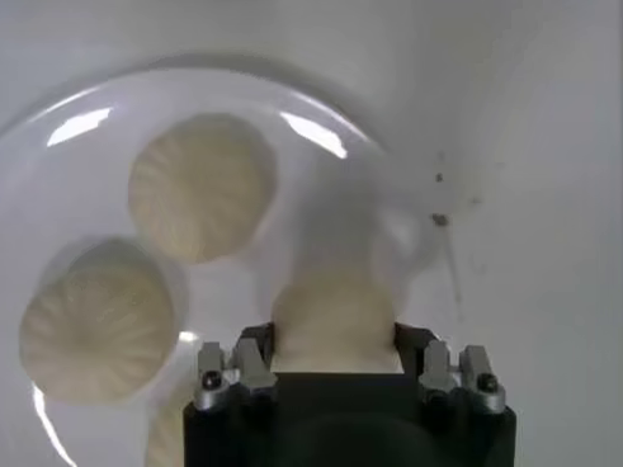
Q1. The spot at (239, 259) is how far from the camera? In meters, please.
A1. 0.294 meters

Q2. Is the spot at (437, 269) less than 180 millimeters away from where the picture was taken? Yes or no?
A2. no

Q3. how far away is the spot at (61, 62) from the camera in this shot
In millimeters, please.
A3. 288 millimeters

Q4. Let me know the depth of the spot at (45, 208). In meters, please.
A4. 0.270 meters

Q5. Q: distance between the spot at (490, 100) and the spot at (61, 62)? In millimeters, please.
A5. 318 millimeters

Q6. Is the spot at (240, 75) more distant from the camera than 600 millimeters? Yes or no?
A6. no

